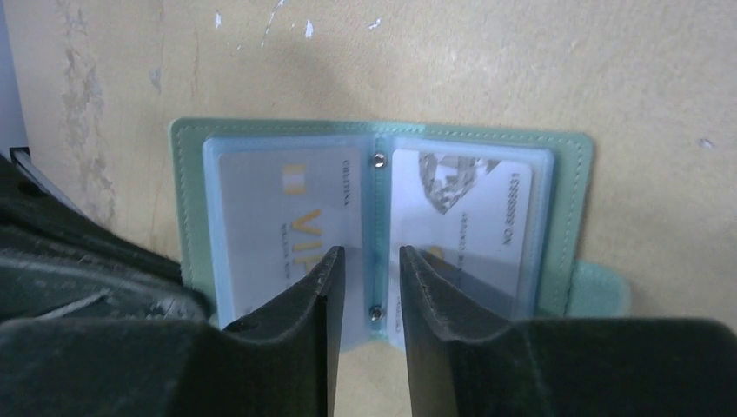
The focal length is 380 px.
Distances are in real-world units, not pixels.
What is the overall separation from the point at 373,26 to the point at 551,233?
0.343ft

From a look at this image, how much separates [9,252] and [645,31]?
19.9 cm

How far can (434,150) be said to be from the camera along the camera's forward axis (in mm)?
137

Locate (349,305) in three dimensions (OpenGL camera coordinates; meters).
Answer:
(-0.011, -0.040, -0.166)

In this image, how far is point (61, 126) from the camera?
0.392 meters

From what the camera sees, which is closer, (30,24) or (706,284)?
(706,284)

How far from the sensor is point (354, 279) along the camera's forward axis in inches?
6.46

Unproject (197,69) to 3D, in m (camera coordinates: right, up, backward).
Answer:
(-0.108, 0.088, -0.228)

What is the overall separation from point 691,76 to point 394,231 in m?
0.105

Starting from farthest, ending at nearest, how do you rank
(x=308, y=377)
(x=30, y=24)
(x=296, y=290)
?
(x=30, y=24)
(x=296, y=290)
(x=308, y=377)

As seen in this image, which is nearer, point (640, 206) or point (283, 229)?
point (640, 206)

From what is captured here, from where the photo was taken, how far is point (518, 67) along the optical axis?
4.85 inches

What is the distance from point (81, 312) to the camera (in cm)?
13.0

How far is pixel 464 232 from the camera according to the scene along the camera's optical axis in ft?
0.448

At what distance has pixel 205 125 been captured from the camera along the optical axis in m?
0.123

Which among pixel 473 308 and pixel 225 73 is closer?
pixel 473 308

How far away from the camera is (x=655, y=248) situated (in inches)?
4.40

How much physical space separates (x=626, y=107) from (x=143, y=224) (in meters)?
0.351

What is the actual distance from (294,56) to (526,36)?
0.107 meters

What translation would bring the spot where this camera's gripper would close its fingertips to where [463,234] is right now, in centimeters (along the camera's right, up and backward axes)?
(3.4, 0.8, 1.3)

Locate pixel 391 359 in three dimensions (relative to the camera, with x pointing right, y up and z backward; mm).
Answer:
(8, -72, -187)

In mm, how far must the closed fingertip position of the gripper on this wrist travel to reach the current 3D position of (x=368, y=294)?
31

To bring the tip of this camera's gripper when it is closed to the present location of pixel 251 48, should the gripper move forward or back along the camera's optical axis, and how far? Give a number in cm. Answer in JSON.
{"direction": "forward", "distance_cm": 4.6}

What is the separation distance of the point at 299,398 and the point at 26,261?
0.112 meters

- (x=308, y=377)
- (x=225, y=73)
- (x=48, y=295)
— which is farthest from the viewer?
(x=225, y=73)

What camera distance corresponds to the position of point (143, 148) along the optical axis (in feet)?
0.959

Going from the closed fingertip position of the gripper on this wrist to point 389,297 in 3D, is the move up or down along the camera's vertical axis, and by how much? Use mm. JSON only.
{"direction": "down", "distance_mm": 22}
